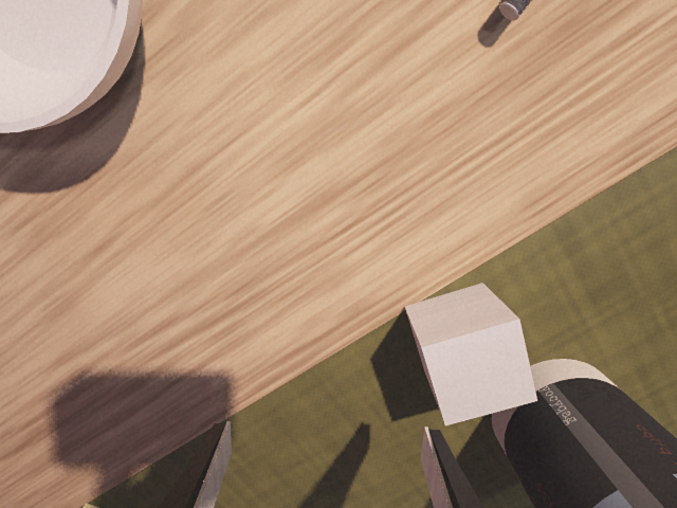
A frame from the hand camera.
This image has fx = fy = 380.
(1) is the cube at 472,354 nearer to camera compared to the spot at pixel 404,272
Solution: Yes
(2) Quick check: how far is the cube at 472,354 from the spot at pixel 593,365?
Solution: Around 8.5 cm.
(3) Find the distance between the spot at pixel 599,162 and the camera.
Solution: It's roughly 15.4 cm from the lens.
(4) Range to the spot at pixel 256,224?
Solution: About 16.1 cm from the camera.
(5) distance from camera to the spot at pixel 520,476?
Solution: Its depth is about 15.9 cm.
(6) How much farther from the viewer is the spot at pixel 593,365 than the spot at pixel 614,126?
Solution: Looks like 3.0 cm.
